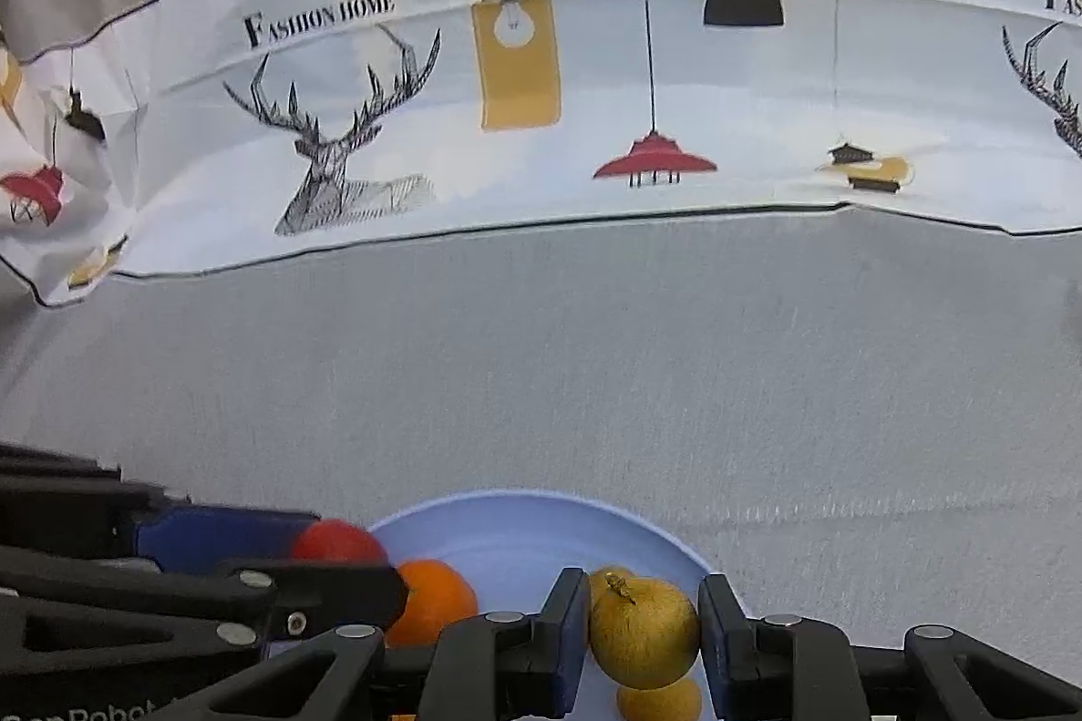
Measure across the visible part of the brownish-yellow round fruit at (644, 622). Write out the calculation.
Physical size ≈ 2.3 cm
Opposite edges: (636, 688), (650, 578)
Apparent size = √((650 − 636)² + (688 − 578)²) = 111 px
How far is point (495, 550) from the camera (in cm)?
26.0
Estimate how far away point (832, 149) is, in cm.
43.6
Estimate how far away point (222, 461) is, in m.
0.308
